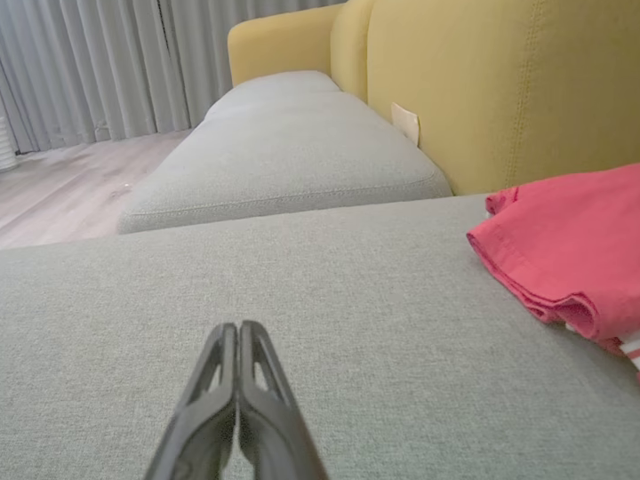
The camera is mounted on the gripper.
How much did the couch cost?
The photo can't tell me what the couch cost.
Hey, which is nearer the camera, the spot at (22,468) or the garment at (632,249)?
the spot at (22,468)
What distance separates the spot at (152,260) from the garment at (632,249)?
around 13.5 inches
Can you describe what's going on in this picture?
A gripper points along a sofa with grey seat cushions and a yellow back, with a folded pinkish-red cloth on the right and grey curtains behind.
How far away does the spot at (292,22) sit from the point where this was shot?
around 107.5 inches
What is the distance between the spot at (22,468) and the spot at (34,111), measured point to point?
around 169.3 inches
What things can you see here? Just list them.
Sofa, folded cloth, curtains, floor, tag, gripper
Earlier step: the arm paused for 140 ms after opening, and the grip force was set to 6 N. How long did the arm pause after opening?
The arm paused for 140 ms after opening.
